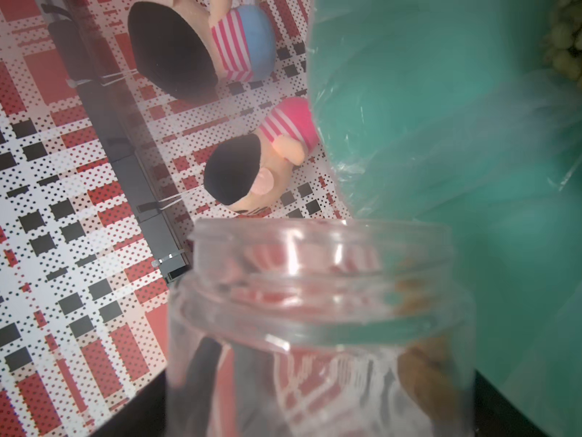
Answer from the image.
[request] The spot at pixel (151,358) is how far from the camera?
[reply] 36.0 centimetres
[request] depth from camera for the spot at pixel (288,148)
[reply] 30.1 centimetres
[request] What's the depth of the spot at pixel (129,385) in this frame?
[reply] 35.3 centimetres
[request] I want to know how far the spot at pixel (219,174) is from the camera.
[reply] 30.9 centimetres
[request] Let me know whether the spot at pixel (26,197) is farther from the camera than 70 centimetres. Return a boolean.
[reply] False
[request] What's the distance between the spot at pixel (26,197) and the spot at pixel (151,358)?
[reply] 25.6 centimetres
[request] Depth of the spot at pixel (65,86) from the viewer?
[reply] 37.8 centimetres
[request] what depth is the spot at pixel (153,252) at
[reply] 33.6 centimetres
